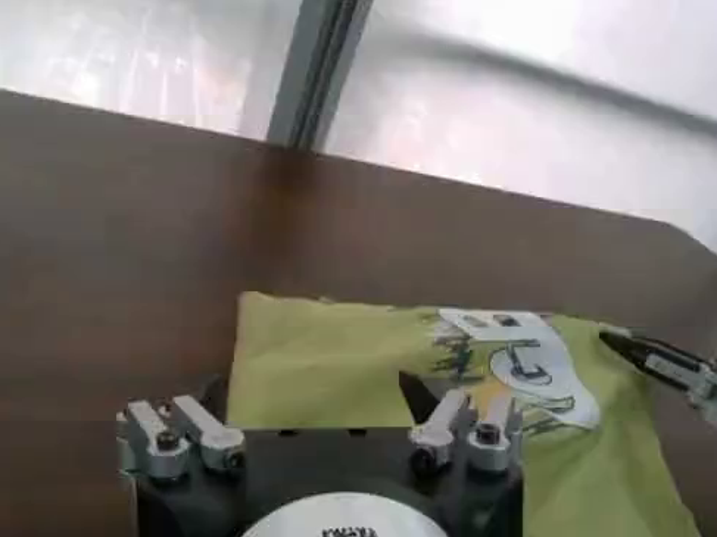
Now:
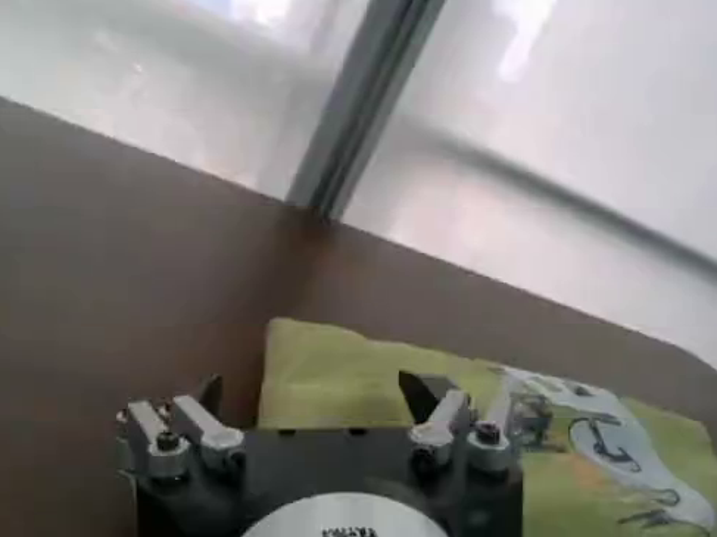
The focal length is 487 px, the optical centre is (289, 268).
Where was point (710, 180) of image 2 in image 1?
[715, 37]
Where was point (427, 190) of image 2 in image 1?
[413, 94]
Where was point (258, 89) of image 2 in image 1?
[227, 17]
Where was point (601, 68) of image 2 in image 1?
out of view
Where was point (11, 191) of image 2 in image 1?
[14, 197]
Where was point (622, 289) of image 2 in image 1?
[619, 163]
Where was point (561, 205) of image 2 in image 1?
[553, 89]
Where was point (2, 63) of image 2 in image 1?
out of view
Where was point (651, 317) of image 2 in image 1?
[650, 187]
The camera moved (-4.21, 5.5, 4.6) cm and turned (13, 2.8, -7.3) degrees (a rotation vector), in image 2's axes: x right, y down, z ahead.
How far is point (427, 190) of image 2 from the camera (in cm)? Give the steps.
Same point in image 1: (413, 94)
Lens distortion: small
With the camera's turn undone = (413, 94) rotated by (-13, -2.8, 7.3) degrees = (396, 226)
Disparity in y = 226 - 190 = 36 px
Pixels from centre = 226 - 268 = -42 px
Depth = (focal length × move down - pixels from centre × move ahead) / disparity = (487 × 5.5 - (-42) × 4.6) / 36 = (2678.5 - (-193.2)) / 36 = 2871.7 / 36 = 79.8 cm
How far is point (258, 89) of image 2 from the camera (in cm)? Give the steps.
Same point in image 1: (227, 17)
Lens distortion: small
With the camera's turn undone = (227, 17) rotated by (-13, -2.8, 7.3) degrees = (232, 136)
Disparity in y = 136 - 89 = 47 px
Pixels from centre = 136 - 268 = -132 px
Depth = (focal length × move down - pixels from centre × move ahead) / disparity = (487 × 5.5 - (-132) × 4.6) / 47 = (2678.5 - (-607.2)) / 47 = 3285.7 / 47 = 69.9 cm
